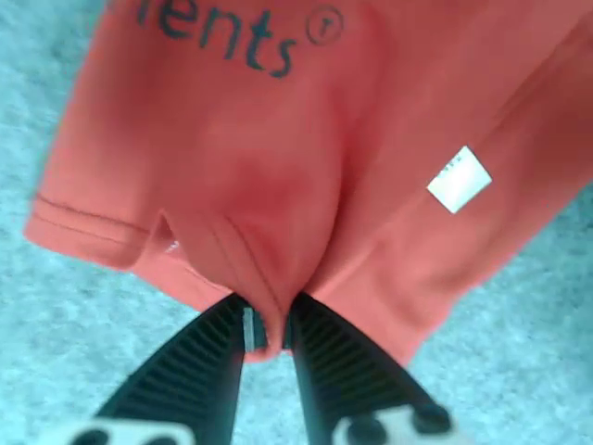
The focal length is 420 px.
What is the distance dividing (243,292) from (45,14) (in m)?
0.106

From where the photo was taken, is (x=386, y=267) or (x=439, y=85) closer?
(x=439, y=85)

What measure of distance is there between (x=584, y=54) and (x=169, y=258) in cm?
15.0

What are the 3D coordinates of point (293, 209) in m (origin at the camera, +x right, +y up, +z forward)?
(0.000, 0.005, 0.137)

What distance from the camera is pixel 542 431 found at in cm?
20.3

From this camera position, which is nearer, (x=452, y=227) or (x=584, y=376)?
(x=452, y=227)

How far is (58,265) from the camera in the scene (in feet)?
0.541

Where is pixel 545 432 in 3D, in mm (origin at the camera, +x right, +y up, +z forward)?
(122, -102, 203)

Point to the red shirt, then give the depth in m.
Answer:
[251, 185], 0.136 m

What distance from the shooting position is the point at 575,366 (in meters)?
0.190

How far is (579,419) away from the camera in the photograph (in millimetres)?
201

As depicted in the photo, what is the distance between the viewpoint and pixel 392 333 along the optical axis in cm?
16.4

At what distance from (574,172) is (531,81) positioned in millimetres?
36

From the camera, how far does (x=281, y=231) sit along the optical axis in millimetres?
137

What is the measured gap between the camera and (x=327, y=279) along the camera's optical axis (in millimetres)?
150

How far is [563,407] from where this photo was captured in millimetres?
198

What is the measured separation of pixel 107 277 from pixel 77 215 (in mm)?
38
